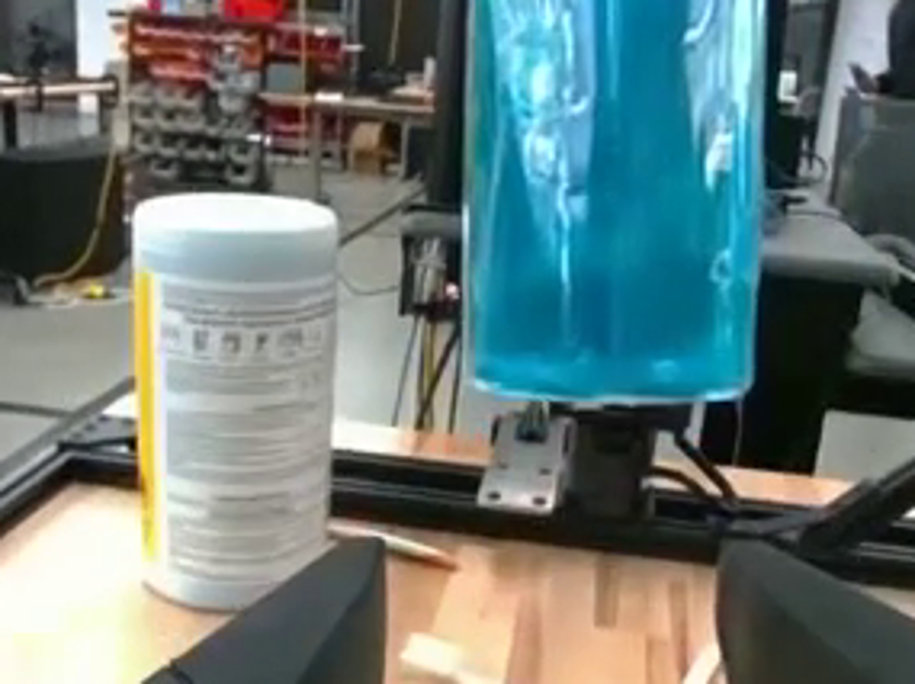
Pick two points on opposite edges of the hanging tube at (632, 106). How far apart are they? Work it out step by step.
Actual size ~ 1.9 cm
Endpoints: (469, 103), (761, 109)
Size in the image = sqrt((761 - 469)**2 + (109 - 103)**2) = 292 px
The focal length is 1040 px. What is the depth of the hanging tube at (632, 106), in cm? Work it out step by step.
Distance = focal length * actual size / size in the image = 1040 * 1.9 / 292 = 6.8 cm
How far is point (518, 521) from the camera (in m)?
0.660
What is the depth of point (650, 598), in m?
0.596
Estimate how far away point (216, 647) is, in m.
0.078
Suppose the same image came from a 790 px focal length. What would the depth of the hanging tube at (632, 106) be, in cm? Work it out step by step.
Distance = focal length * actual size / size in the image = 790 * 1.9 / 292 = 5.1 cm
